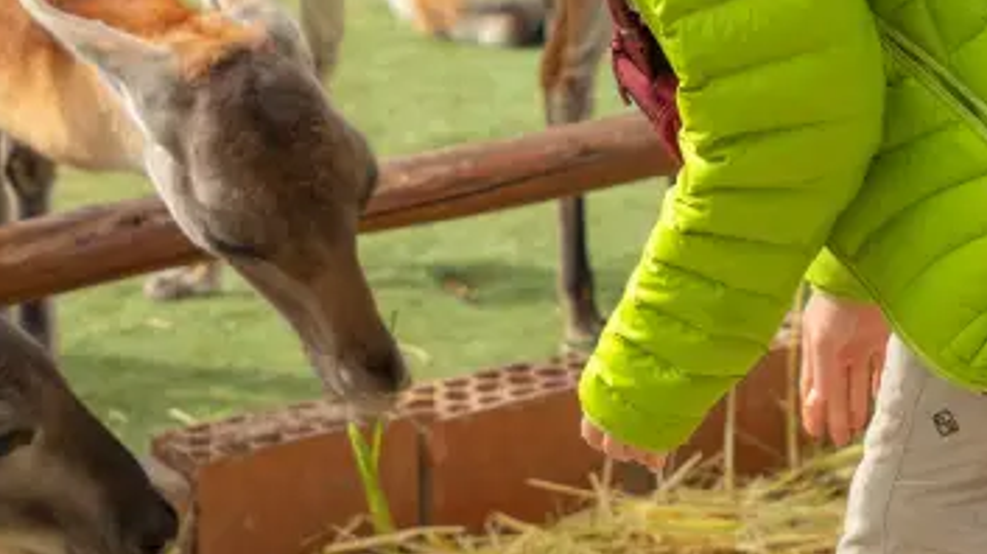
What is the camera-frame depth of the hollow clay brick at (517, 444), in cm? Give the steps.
Edges: (419, 464), (602, 464)
Actual size parallel to the image plane: about 30.2 cm
Apparent size = 602 - 419 = 183 px
Focal length: about 2460 px
Depth = focal length * actual size / apparent size = 2460 * 30.2 / 183 = 406.0 cm
